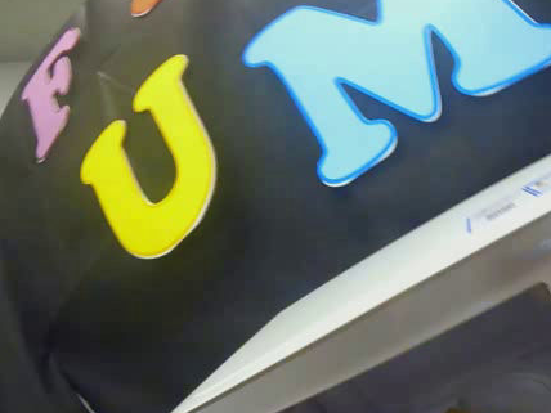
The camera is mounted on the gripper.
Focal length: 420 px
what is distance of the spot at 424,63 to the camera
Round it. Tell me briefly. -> The spot at 424,63 has a depth from the camera of 47 centimetres.
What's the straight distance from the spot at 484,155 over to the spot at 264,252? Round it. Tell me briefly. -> The real-world distance between the spot at 484,155 and the spot at 264,252 is approximately 33 centimetres.
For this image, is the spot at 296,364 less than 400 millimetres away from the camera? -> yes
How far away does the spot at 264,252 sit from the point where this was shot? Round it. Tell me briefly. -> From the lens, the spot at 264,252 is about 60 centimetres away.
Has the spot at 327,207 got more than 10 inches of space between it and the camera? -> yes
